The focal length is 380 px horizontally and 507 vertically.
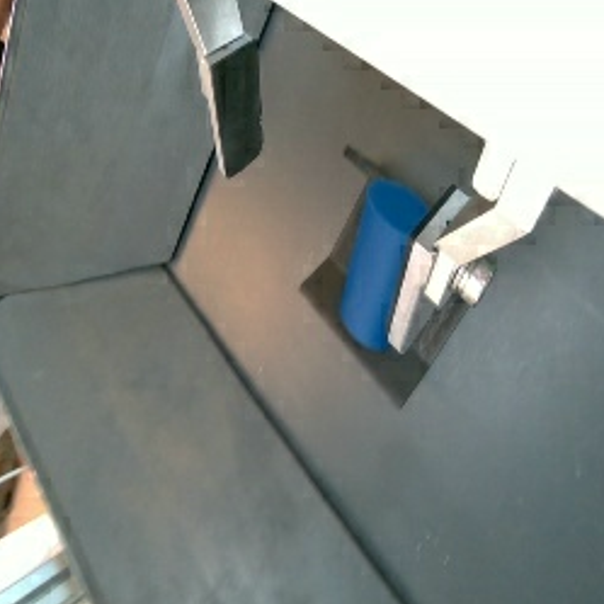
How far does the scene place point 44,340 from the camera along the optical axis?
0.437 m

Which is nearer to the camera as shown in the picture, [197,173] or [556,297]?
[556,297]

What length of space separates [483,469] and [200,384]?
0.289 m

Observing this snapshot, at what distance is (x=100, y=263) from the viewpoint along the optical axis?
464 mm

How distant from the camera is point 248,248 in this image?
42.0 centimetres

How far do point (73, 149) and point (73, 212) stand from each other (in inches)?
2.23

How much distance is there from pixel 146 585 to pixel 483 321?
35.0 cm

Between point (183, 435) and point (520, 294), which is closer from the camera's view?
point (520, 294)

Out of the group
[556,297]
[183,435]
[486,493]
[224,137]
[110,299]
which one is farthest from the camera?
[110,299]

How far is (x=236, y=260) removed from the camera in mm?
430

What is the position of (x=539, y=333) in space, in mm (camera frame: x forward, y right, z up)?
(293, 184, -18)

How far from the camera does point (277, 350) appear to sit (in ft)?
1.346

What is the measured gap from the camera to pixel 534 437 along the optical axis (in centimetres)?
29.8

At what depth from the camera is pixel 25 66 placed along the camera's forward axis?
372 mm

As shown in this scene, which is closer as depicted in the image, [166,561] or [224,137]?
[224,137]

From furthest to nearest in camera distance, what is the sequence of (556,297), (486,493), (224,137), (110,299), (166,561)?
(110,299) → (166,561) → (486,493) → (556,297) → (224,137)

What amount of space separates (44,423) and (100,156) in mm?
227

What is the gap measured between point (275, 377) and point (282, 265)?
3.61 inches

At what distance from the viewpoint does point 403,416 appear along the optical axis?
0.347 meters

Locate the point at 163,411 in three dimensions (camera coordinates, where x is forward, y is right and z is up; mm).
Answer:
(410, -151, -90)

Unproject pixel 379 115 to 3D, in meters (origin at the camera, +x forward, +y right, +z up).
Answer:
(0.343, 0.070, 0.127)

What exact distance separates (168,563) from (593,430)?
0.368 m

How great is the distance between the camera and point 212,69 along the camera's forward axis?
13.7cm
